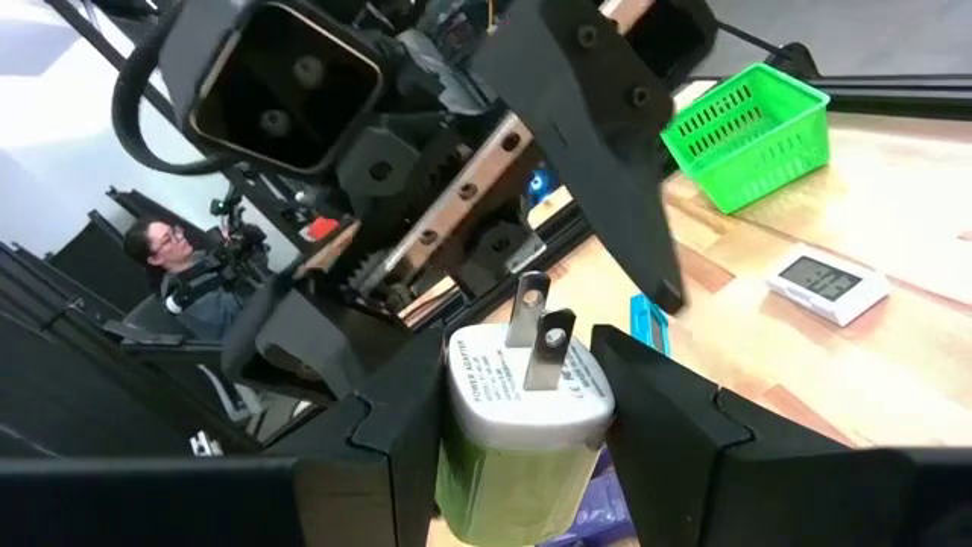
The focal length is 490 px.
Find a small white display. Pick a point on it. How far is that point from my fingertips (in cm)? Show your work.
Where the fingertips would meet: at (530, 355), depth: about 10.9 cm
Small white display: at (836, 287), depth: about 29.3 cm
Forward = object depth - fingertip depth = 29.3 - 10.9 = 18.4 cm
Right of the fingertips: about 20.2 cm
Down from the fingertips: about -0.8 cm
Straight-line distance = sqrt(forward^2 + right^2 + down^2) = sqrt(18.4^2 + 20.2^2 + (-0.8)^2) = 27.3 cm
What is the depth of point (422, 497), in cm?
7.8
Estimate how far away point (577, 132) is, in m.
0.111
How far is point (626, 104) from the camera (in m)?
0.134
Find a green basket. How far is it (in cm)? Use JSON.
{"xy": [747, 157], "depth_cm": 39.8}
